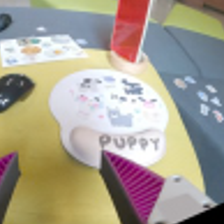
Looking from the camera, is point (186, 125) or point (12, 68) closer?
point (12, 68)

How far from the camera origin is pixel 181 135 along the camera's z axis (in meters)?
0.357

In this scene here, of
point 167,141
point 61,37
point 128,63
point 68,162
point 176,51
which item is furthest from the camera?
point 176,51

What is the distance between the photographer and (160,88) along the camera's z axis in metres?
0.455

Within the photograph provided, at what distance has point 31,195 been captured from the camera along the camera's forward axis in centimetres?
22.2

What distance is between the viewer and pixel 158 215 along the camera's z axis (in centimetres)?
8.1

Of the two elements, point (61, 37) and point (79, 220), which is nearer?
point (79, 220)

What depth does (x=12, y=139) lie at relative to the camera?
0.270m

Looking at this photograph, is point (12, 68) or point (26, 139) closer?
point (26, 139)

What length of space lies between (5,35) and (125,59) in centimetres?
42.7

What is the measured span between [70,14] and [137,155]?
75.3cm

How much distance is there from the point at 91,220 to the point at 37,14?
821 mm

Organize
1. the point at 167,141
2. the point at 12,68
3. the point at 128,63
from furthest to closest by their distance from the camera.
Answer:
1. the point at 128,63
2. the point at 12,68
3. the point at 167,141

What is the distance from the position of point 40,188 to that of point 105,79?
0.853ft

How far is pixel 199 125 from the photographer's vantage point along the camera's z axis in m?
0.467

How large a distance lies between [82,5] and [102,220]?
1028 millimetres

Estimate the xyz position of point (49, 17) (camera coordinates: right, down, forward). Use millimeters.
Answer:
(-251, -397, 753)

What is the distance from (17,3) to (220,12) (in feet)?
17.264

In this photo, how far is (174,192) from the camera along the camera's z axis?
0.098 m

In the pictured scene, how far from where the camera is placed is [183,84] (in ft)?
1.878

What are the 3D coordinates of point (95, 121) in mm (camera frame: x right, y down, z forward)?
(-26, 15, 330)

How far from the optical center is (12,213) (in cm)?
19.7

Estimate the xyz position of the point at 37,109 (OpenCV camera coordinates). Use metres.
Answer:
(-0.123, -0.002, 0.325)
